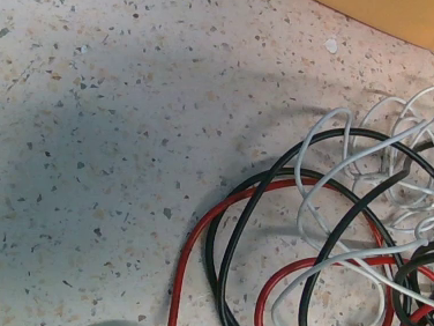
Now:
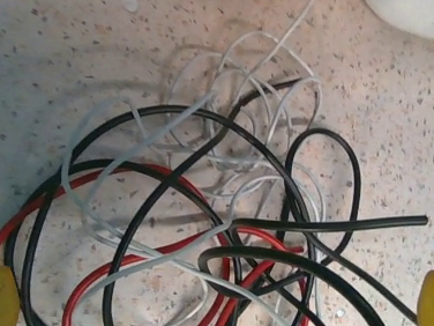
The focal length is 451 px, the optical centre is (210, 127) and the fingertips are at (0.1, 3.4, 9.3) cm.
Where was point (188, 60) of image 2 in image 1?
[373, 102]
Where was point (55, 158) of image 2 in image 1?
[257, 162]
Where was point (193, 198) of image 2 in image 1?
[376, 223]
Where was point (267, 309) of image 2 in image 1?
out of view
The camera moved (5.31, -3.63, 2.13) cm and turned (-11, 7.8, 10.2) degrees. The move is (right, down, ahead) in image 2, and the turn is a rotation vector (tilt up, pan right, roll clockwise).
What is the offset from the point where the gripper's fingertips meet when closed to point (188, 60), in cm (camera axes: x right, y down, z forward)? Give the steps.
Match in image 1: (373, 102)
Lens distortion: small
Corrected for the turn = (373, 102) rotated by (11, -7.8, -10.2) degrees = (296, -7)
Shift in x = 296 - 188 = 108 px
Pixels from centre = 296 - 210 = 86 px
Depth = (focal length · move right - pixels from centre · move ahead) / shift = (451 · 5.31 - 86 · 2.13) / 108 = (2394.81 - 183.18) / 108 = 2211.63 / 108 = 20.5 cm
Right of the camera = (x - centre x) · depth / focal length = (188 - 210) · 20.5 / 451 = -1.0 cm
Down from the camera = (y - centre y) · depth / focal length = (60 - 127) · 20.5 / 451 = -3.0 cm
Offset = (right, down, depth) - fingertips = (-1.0, -3.0, 20.5) - (0.1, 3.4, 9.3) = (-1.1, -6.4, 11.2) cm
Between the fingers? no
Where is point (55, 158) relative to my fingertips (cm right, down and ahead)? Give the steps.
Match in image 1: (257, 162)
Lens distortion: small
Corrected for the turn = (257, 162) rotated by (11, -7.8, -10.2) degrees = (193, 72)
Shift in x = 193 - 55 = 138 px
Pixels from centre = 193 - 210 = -17 px
Depth = (focal length · move right - pixels from centre · move ahead) / shift = (451 · 5.31 - (-17) · 2.13) / 138 = (2394.81 - (-36.21)) / 138 = 2431.02 / 138 = 17.6 cm
Right of the camera = (x - centre x) · depth / focal length = (55 - 210) · 17.6 / 451 = -6.0 cm
Down from the camera = (y - centre y) · depth / focal length = (158 - 127) · 17.6 / 451 = 1.2 cm
Offset = (right, down, depth) - fingertips = (-6.0, 1.2, 17.6) - (0.1, 3.4, 9.3) = (-6.1, -2.2, 8.3) cm
Between the fingers? no
